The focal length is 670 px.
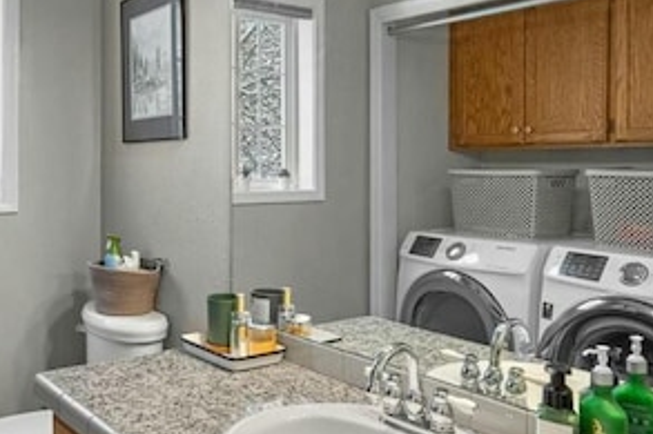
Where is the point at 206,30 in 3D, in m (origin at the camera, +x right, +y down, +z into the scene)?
(-0.37, -0.56, 1.96)

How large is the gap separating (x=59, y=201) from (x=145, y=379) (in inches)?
44.7

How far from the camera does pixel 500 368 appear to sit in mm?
1330

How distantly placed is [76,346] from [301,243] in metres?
1.22

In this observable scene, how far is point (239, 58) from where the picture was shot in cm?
186

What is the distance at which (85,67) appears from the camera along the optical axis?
95.6 inches

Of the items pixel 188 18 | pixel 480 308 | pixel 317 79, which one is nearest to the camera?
pixel 480 308

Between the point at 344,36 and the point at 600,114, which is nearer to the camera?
the point at 600,114

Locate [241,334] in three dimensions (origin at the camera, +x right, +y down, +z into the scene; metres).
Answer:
(-0.22, 0.29, 1.69)

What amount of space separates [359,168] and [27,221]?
137 centimetres

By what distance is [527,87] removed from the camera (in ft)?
4.15

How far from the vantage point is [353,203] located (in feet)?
5.24

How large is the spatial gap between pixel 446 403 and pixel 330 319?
18.9 inches

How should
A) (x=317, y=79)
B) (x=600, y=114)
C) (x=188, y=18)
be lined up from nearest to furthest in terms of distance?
(x=600, y=114) < (x=317, y=79) < (x=188, y=18)

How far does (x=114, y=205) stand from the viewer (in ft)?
8.00

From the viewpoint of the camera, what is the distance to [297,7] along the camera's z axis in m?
1.68

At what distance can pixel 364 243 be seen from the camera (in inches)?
62.5

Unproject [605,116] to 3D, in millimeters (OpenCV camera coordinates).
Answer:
(424, -161, 1159)

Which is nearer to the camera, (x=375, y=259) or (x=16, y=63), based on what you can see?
(x=375, y=259)

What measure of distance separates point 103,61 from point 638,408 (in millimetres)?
2067

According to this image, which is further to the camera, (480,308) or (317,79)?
(317,79)

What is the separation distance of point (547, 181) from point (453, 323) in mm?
360

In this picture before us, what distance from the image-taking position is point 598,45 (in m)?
1.17
